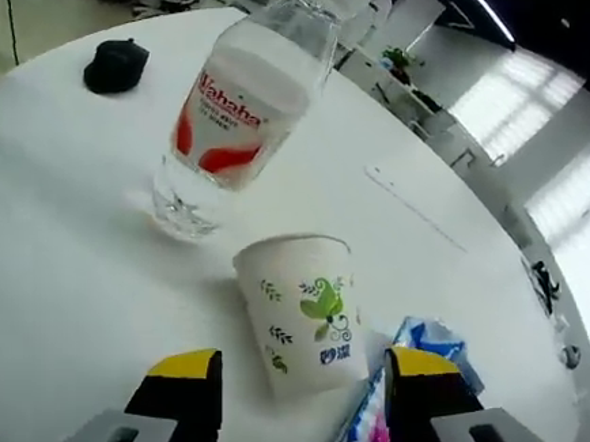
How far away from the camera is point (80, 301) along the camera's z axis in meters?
0.121

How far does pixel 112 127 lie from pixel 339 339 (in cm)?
23.9

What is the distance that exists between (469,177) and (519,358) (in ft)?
4.630

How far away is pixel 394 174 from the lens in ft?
1.747

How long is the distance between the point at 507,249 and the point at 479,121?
3.347 m

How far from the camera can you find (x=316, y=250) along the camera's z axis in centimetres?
15.0

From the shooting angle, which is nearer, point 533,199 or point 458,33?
point 533,199

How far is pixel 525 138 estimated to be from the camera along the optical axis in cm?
252.0

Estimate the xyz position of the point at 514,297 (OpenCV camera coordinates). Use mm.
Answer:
(645, 222, 643)

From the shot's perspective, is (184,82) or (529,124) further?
(529,124)

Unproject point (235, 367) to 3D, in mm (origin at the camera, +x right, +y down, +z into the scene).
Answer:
(-36, 88, 154)

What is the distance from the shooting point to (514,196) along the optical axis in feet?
7.955

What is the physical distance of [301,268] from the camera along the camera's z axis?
0.480 feet

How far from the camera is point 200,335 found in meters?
0.154

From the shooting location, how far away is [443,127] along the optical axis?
278.2cm

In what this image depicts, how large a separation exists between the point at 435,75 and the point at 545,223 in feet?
13.154

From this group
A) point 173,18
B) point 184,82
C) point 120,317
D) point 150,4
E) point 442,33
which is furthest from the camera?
point 442,33

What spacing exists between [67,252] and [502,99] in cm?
462.2

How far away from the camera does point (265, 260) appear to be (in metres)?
0.151

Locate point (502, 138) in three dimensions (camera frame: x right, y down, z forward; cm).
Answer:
(264.8, -108.1, 287.7)

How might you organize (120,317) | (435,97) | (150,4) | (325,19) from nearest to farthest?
(325,19), (120,317), (150,4), (435,97)

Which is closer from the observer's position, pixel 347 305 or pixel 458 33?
pixel 347 305

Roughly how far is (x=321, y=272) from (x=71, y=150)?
202 millimetres
